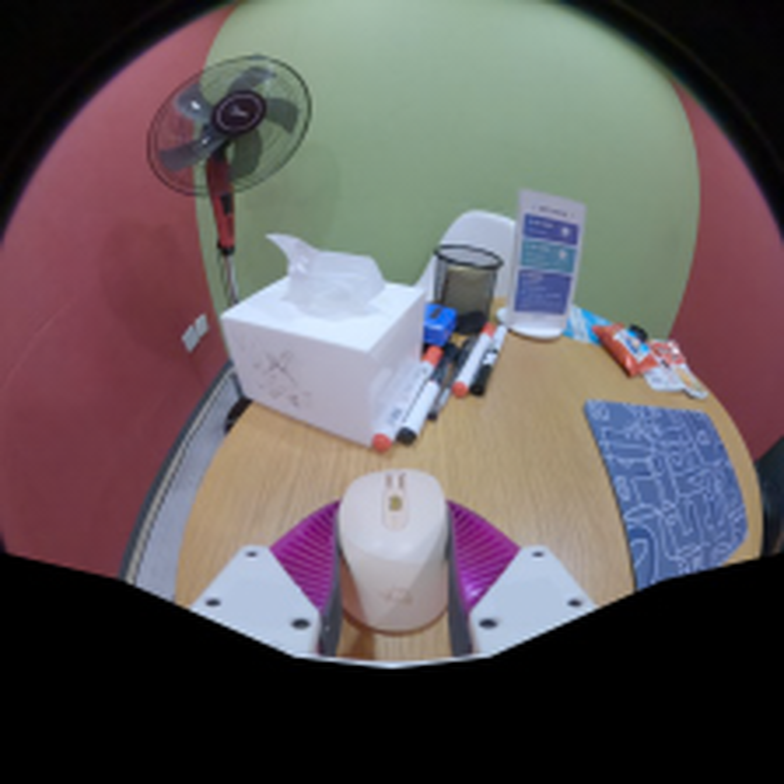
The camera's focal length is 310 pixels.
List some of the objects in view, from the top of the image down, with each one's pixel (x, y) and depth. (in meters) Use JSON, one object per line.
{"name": "white chair", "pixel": [495, 232], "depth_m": 0.742}
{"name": "black mesh pen holder", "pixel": [467, 274], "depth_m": 0.336}
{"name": "blue whiteboard eraser", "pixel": [439, 320], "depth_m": 0.334}
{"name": "red snack packet", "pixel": [628, 351], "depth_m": 0.343}
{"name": "white tissue box", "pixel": [341, 376], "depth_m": 0.208}
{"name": "whiteboard marker", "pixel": [463, 383], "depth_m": 0.289}
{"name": "whiteboard marker", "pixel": [481, 383], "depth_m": 0.296}
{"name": "whiteboard marker", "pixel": [428, 393], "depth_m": 0.273}
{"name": "whiteboard marker", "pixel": [390, 425], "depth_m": 0.248}

